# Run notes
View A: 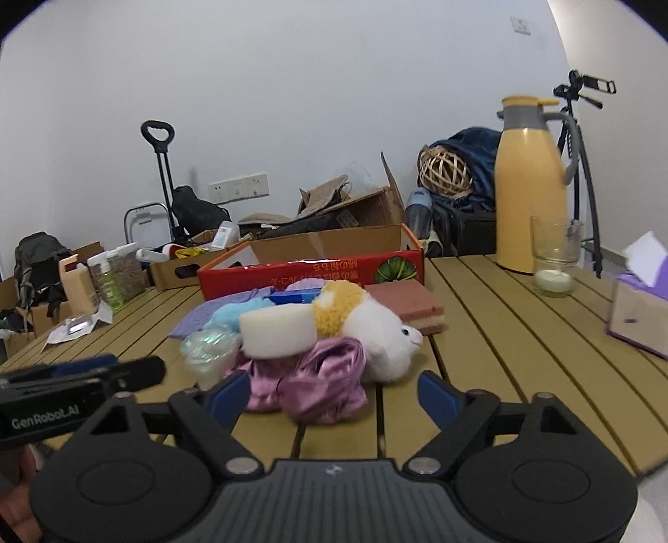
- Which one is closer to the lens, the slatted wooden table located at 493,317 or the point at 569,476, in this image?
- The point at 569,476
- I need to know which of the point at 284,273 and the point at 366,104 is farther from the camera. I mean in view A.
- The point at 366,104
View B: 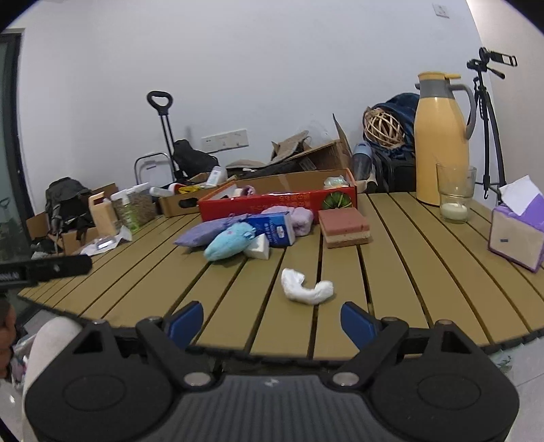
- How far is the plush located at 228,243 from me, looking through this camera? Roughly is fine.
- 37 centimetres
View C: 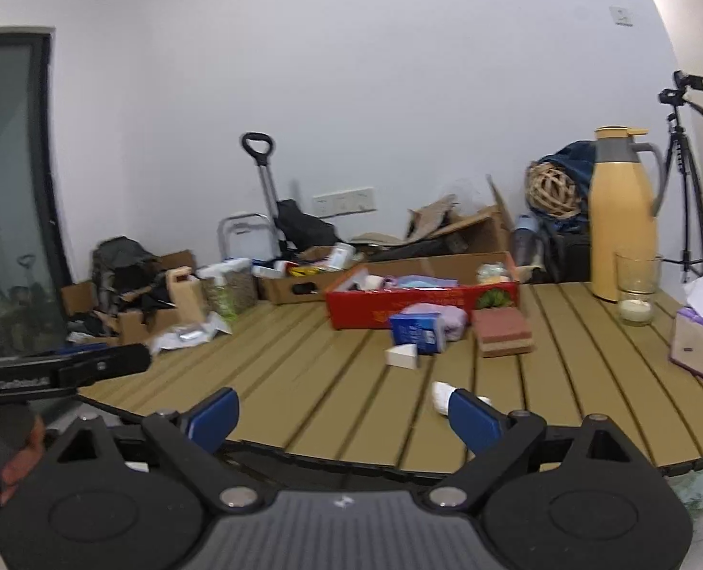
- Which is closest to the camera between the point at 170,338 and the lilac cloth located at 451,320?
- The lilac cloth located at 451,320
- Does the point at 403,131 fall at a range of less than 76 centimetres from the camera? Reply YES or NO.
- NO
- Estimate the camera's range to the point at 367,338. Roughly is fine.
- 58 centimetres
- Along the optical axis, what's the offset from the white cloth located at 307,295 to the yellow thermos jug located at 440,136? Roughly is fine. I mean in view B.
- 14 centimetres
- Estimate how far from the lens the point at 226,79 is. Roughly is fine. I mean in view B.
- 107 centimetres
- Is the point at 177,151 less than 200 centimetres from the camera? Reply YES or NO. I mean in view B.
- YES
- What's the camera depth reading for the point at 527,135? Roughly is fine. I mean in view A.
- 38 centimetres
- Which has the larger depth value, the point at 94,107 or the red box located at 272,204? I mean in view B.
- The point at 94,107
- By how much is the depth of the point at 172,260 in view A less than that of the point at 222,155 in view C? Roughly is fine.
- 88 centimetres
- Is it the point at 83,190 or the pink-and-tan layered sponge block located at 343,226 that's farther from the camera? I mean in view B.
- The point at 83,190
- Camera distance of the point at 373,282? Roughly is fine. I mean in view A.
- 41 centimetres
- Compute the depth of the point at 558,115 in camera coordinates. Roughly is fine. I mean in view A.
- 34 centimetres
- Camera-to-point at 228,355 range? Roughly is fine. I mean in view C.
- 61 centimetres
